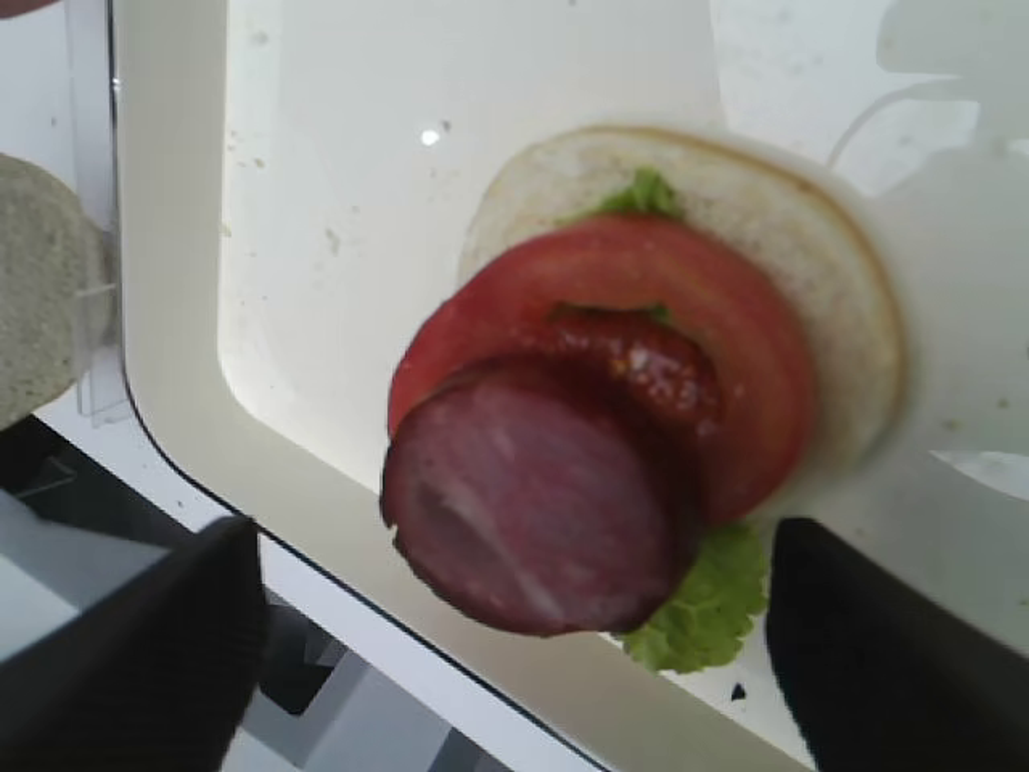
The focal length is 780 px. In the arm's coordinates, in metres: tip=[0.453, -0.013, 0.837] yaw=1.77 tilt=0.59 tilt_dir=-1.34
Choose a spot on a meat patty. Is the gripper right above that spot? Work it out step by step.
Meat patty: at (531, 512)
Where the gripper would land: (571, 526)
Offset right in the picture ≈ -0.007 m
Offset up in the picture ≈ 0.000 m
Picture right, in the arm's axes = (cos(yaw), sin(yaw)) = (cos(1.77), sin(1.77)) = (-0.198, 0.980)
Picture up, in the arm's axes = (-sin(yaw), cos(yaw)) = (-0.980, -0.198)
Move = offset right × picture right + offset up × picture up = -0.007 × (-0.198, 0.980) + 0.000 × (-0.980, -0.198) = (0.001, -0.007) m
New position = tip + move = (0.453, -0.013) + (0.001, -0.007) = (0.454, -0.020) m
Distance to move = √(0.001² + (-0.007)²) = 0.007 m
Lined up (within 0.02 m)? 0.007 < 0.02, so yes
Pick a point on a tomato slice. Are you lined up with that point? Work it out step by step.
Tomato slice: at (733, 346)
Where the gripper would land: (571, 526)
Offset right in the picture ≈ 0.020 m
Offset up in the picture ≈ 0.032 m
Picture right, in the arm's axes = (cos(yaw), sin(yaw)) = (cos(1.77), sin(1.77)) = (-0.198, 0.980)
Picture up, in the arm's axes = (-sin(yaw), cos(yaw)) = (-0.980, -0.198)
Move = offset right × picture right + offset up × picture up = 0.020 × (-0.198, 0.980) + 0.032 × (-0.980, -0.198) = (-0.035, 0.013) m
New position = tip + move = (0.453, -0.013) + (-0.035, 0.013) = (0.418, 0.000) m
Distance to move = √((-0.035)² + 0.013²) = 0.037 m
Lined up (within 0.02 m)? 0.037 ≥ 0.02, so no
